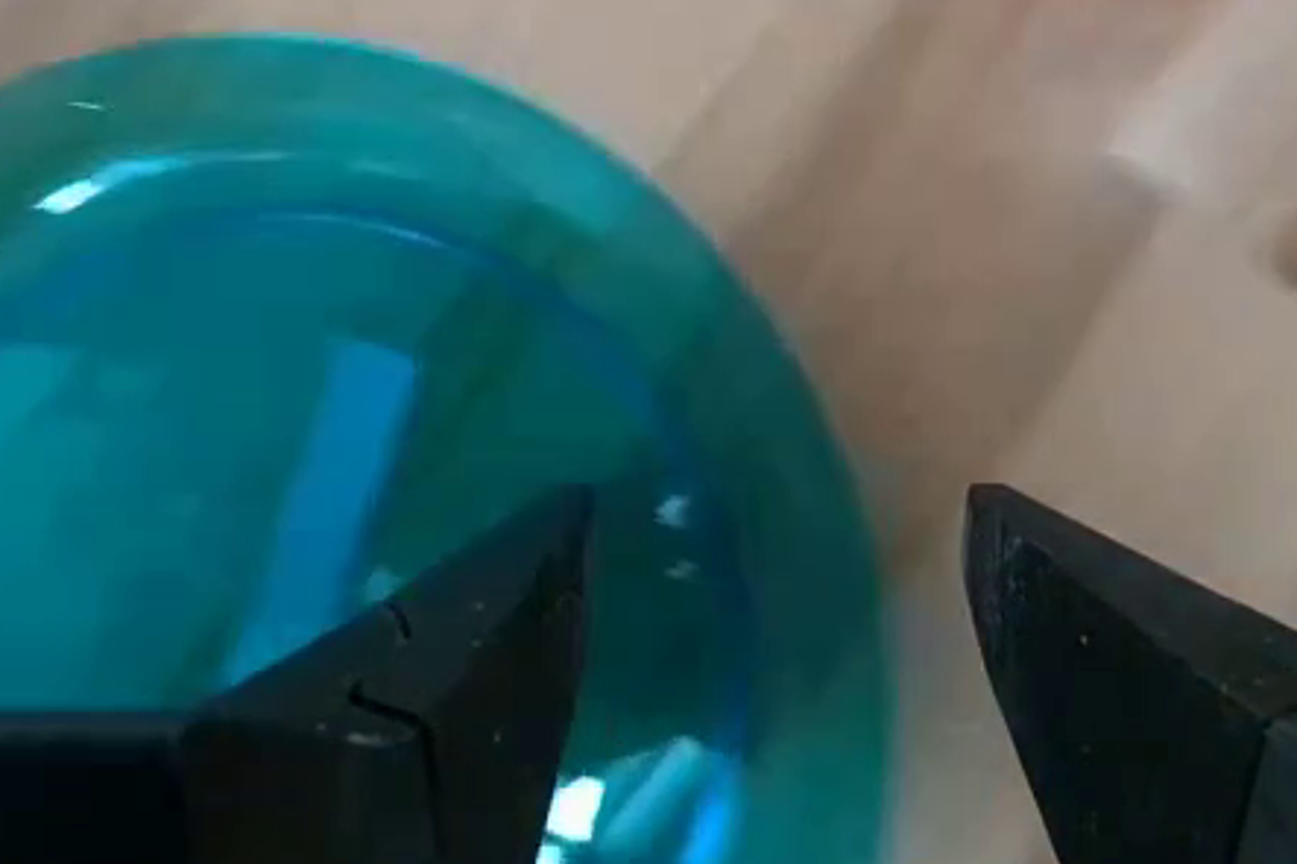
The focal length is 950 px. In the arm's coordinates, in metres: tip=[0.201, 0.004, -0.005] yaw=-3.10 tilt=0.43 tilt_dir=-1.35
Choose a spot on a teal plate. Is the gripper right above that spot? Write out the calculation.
Teal plate: pixel (264, 440)
Where the gripper would land: (792, 512)
Gap right in the picture ≈ -0.072 m
Gap up in the picture ≈ 0.010 m
Picture right, in the arm's axes = (cos(yaw), sin(yaw)) = (cos(-3.10), sin(-3.10)) = (-0.999, -0.042)
Picture up, in the arm's axes = (-sin(yaw), cos(yaw)) = (0.042, -0.999)
Move = gap right × picture right + gap up × picture up = -0.072 × (-0.999, -0.042) + 0.010 × (0.042, -0.999) = (0.072, -0.007) m
Target = tip + move = (0.201, 0.004) + (0.072, -0.007) = (0.273, -0.003) m
Distance to move = √(0.072² + (-0.007)²) = 0.072 m
Lined up (within 0.02 m)? 0.072 ≥ 0.02, so no
